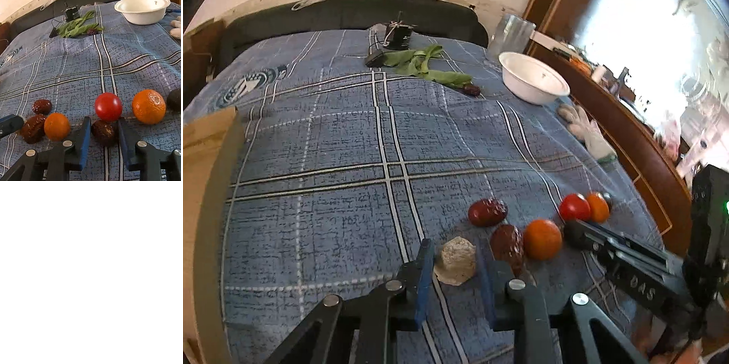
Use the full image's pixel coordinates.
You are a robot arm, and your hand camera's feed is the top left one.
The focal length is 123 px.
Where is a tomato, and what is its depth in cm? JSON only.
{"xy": [108, 106], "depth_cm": 11.6}
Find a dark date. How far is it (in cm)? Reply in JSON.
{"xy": [104, 131], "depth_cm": 11.0}
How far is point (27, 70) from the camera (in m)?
0.25
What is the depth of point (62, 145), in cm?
7.6
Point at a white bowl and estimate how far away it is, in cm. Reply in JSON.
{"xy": [142, 8], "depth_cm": 29.6}
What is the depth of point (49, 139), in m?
0.13
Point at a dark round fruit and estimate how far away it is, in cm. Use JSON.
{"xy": [177, 100], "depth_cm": 11.1}
